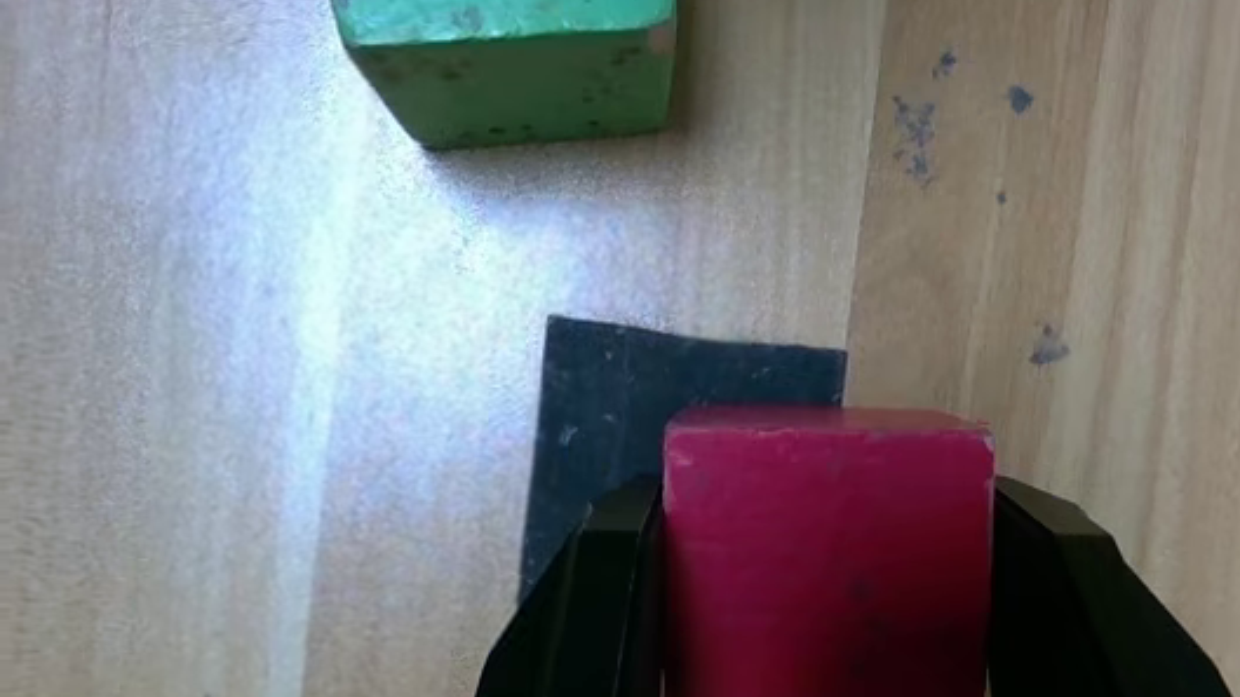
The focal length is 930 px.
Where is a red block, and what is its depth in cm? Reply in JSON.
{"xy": [827, 526], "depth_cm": 11.3}
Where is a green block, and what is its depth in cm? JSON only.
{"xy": [503, 22], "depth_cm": 10.9}
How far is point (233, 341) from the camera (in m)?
0.145
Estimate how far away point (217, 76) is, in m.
0.143
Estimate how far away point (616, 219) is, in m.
0.150
